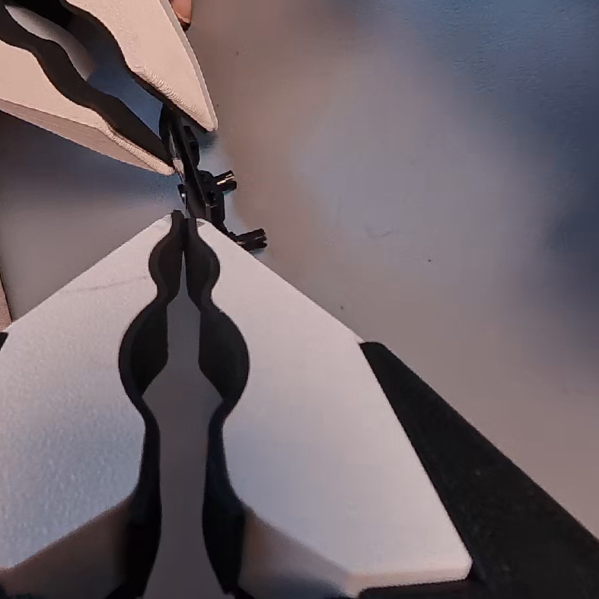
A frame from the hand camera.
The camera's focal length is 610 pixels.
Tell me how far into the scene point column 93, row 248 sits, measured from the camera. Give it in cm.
About 22.3 cm.

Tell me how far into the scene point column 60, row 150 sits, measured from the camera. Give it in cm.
About 24.6 cm.

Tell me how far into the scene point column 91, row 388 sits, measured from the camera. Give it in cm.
About 8.2 cm.

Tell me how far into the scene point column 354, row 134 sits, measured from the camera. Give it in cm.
About 15.0 cm.

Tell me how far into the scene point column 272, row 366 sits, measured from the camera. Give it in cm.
About 9.1 cm.

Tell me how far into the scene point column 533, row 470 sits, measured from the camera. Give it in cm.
About 11.9 cm.

